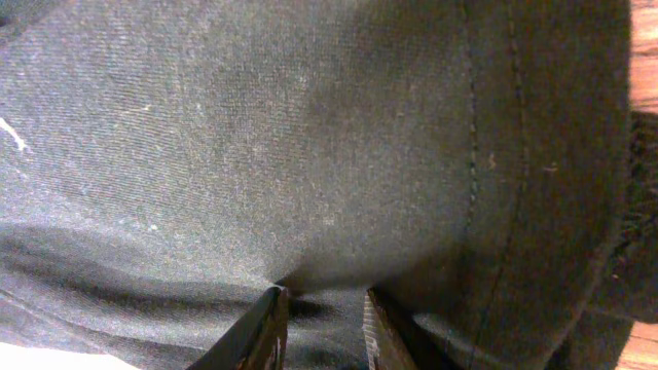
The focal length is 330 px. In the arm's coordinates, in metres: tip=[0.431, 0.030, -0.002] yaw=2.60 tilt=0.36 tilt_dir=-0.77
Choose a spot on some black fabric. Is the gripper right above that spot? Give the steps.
Black fabric: at (330, 148)
Where the gripper would land: (328, 301)
Offset right in the image ~ 0.002 m
Offset up in the image ~ 0.047 m
Image right, in the arm's axes = (cos(yaw), sin(yaw)) = (cos(2.60), sin(2.60)) = (-0.857, 0.516)
Image up, in the arm's axes = (-sin(yaw), cos(yaw)) = (-0.516, -0.857)
Move = offset right * image right + offset up * image up = 0.002 * (-0.857, 0.516) + 0.047 * (-0.516, -0.857) = (-0.026, -0.039) m
Goal = tip + move = (0.431, 0.030) + (-0.026, -0.039) = (0.405, -0.009) m
Distance to move = sqrt((-0.026)**2 + (-0.039)**2) = 0.047 m
Lined up (within 0.02 m)? 0.047 >= 0.02, so no
